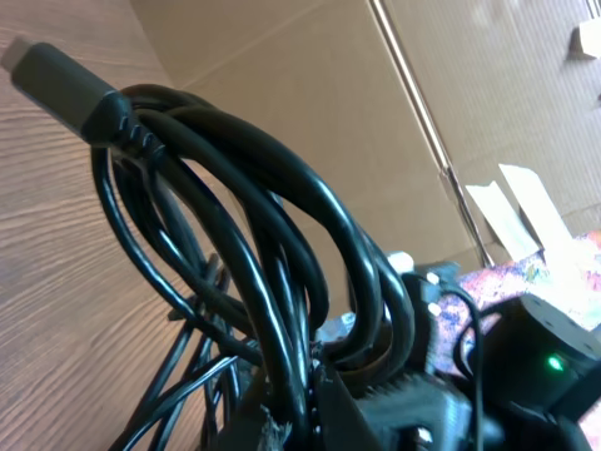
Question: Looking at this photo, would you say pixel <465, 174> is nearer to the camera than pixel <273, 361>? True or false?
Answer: False.

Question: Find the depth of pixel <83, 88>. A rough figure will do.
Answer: Around 7 centimeters.

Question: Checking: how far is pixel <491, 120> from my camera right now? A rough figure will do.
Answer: Around 73 centimeters.

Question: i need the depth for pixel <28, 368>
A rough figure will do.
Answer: Around 40 centimeters.

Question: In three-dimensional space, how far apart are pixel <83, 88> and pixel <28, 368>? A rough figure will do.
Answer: Around 43 centimeters.

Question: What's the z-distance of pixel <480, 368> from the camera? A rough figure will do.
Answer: Around 26 centimeters.

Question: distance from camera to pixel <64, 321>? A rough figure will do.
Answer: Around 45 centimeters.

